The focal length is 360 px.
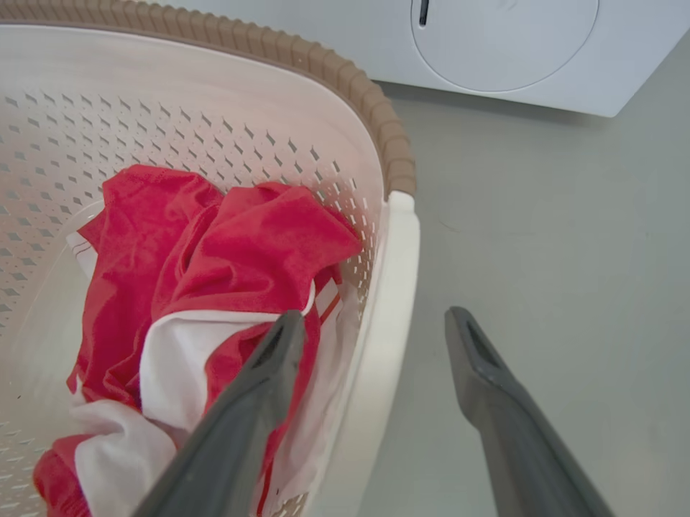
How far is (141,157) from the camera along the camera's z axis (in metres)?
0.233

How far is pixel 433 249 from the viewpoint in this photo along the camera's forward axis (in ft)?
0.926

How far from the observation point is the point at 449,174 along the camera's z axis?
293 mm

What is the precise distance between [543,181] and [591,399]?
17.2 centimetres

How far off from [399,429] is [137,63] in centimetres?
26.9

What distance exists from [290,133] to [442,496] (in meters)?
0.249

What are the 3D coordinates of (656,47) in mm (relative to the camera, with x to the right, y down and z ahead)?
(171, -116, 177)

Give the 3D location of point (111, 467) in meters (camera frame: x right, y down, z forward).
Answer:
(-0.097, 0.087, 0.149)

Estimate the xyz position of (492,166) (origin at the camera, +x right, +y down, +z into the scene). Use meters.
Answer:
(0.125, -0.078, 0.292)

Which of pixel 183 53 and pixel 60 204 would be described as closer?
pixel 183 53

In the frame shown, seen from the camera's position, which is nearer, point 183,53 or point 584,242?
point 183,53

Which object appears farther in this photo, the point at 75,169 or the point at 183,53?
the point at 75,169

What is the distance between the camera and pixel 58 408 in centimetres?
25.1

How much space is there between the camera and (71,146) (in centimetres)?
23.5

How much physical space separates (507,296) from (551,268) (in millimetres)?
42

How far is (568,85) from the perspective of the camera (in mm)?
217

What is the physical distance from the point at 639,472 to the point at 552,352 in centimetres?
9.6

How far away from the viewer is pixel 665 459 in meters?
0.225

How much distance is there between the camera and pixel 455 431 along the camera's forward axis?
24.6cm

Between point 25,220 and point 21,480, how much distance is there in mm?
167

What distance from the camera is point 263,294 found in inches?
6.07
